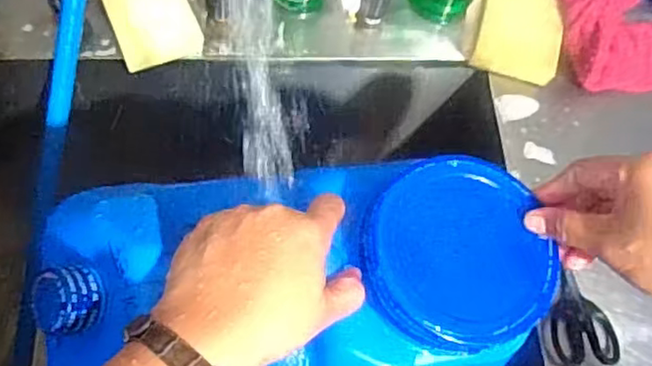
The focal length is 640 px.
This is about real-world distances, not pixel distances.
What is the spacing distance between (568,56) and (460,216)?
0.305 metres

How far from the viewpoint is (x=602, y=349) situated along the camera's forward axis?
0.533 m

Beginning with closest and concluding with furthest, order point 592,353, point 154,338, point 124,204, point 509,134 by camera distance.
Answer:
1. point 154,338
2. point 124,204
3. point 592,353
4. point 509,134

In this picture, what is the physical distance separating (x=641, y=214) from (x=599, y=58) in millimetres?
301

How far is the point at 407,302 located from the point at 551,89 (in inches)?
13.77

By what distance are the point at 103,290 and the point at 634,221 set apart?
0.967ft

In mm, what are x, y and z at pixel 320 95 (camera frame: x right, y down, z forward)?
(-7, -88, 647)

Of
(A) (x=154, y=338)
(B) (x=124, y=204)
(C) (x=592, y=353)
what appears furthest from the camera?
(C) (x=592, y=353)

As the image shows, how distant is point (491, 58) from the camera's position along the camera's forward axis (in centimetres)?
62.7

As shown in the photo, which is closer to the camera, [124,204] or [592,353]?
[124,204]

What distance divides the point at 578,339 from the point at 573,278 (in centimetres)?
4.9

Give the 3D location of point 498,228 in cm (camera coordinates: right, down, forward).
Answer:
(10.7, 2.9, 41.3)

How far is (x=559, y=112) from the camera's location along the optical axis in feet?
2.103

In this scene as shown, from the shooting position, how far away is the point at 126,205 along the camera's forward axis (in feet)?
1.275

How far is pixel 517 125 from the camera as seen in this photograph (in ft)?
2.044

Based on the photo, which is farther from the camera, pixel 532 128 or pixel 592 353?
pixel 532 128

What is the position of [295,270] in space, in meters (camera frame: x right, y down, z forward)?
(-0.016, 0.046, 0.332)

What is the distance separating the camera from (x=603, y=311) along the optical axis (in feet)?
1.788

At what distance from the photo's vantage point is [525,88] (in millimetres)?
640

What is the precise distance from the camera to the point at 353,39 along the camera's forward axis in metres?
0.665

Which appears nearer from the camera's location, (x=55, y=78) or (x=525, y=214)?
(x=525, y=214)

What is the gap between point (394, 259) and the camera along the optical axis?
15.30 inches

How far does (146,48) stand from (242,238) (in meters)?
0.315
